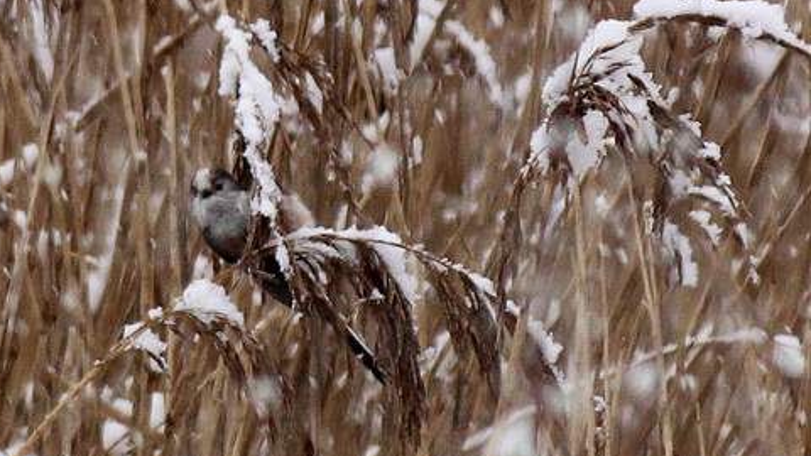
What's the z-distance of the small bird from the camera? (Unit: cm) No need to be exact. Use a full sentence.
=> The camera sees the small bird at a depth of 85 centimetres.
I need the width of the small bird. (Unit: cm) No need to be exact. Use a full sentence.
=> The physical width of the small bird comes out to 4 centimetres.
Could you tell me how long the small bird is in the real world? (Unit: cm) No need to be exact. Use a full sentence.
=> Along its longest axis, the small bird measures 13 centimetres.
